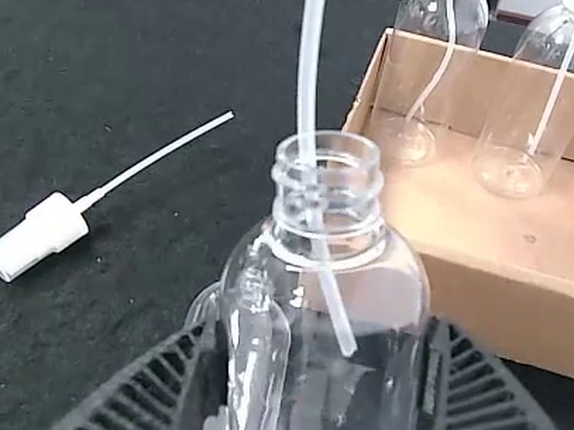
I'm checking: the spot at (516, 99) further than 200 mm from the camera?
Yep

I'm checking: the spot at (536, 75) further than 500 mm from the camera?
Nope

I'm checking: the spot at (133, 3) further than 300 mm from the camera?
Yep

I'm checking: the spot at (127, 41) further than 300 mm from the camera?
Yep

I'm checking: the spot at (41, 92) further than 200 mm from the camera?
Yep

I'm checking: the spot at (195, 137) further than 200 mm from the camera?
Yep

